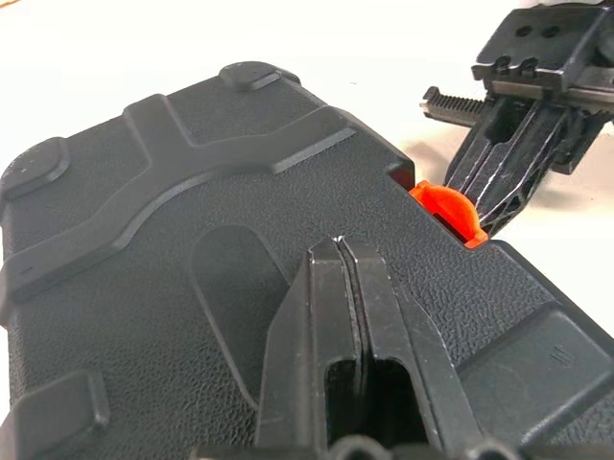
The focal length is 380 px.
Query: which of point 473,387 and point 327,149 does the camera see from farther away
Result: Point 327,149
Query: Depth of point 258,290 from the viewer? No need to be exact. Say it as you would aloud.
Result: Four inches
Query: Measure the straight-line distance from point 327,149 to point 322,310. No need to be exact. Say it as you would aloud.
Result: Four inches
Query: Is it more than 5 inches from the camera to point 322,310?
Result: No
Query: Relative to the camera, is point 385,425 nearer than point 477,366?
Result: Yes
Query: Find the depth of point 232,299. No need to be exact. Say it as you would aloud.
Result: Four inches
